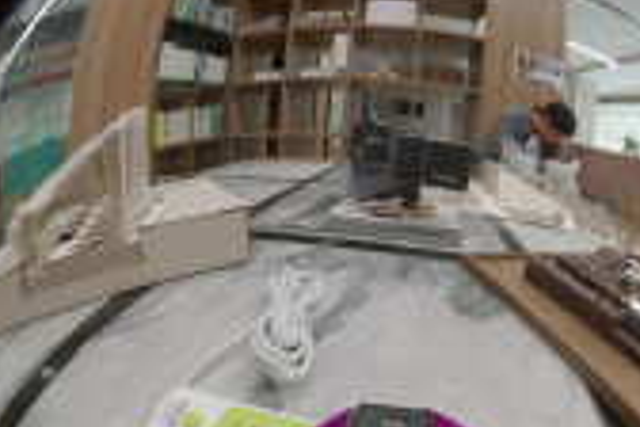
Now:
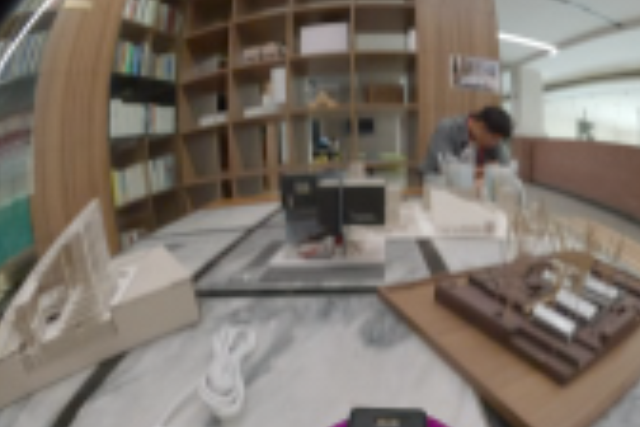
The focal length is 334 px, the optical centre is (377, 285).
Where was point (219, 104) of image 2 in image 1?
[274, 63]
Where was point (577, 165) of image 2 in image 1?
[622, 181]
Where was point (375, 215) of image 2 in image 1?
[458, 178]
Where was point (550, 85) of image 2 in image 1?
[604, 98]
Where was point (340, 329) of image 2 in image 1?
[424, 292]
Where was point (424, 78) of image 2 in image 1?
[489, 66]
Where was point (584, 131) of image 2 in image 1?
[631, 149]
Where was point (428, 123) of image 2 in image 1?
[489, 110]
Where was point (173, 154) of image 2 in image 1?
[221, 105]
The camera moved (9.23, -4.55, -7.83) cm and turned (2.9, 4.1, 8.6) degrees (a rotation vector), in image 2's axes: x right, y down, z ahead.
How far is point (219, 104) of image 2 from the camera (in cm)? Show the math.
Match in image 1: (274, 63)
Lens distortion: too large to triangulate
Estimated depth ≈ 294.3 cm
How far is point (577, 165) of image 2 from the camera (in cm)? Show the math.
Match in image 1: (622, 181)
Lens distortion: too large to triangulate
Estimated depth ≈ 502.6 cm
